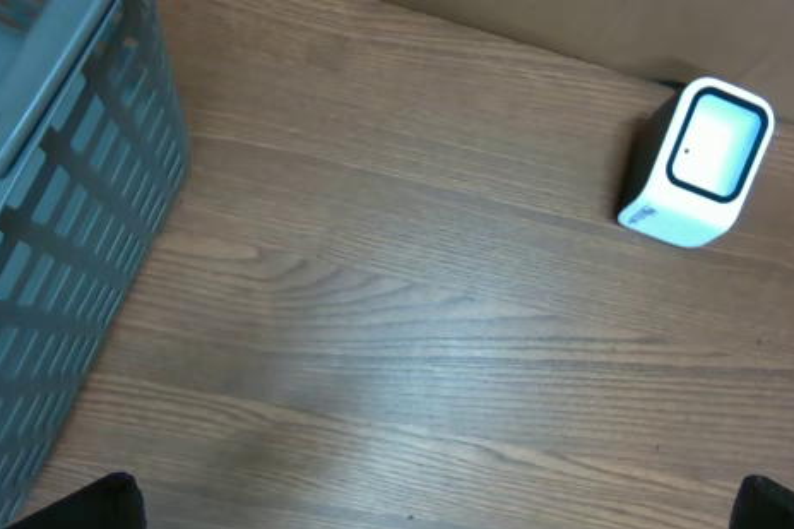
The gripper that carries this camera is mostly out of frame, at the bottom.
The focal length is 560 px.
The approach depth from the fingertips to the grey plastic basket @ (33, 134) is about 12.6 cm.
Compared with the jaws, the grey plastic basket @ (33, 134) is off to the left.
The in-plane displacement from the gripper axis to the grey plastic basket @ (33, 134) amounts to 13.6 cm left and 4.3 cm up.
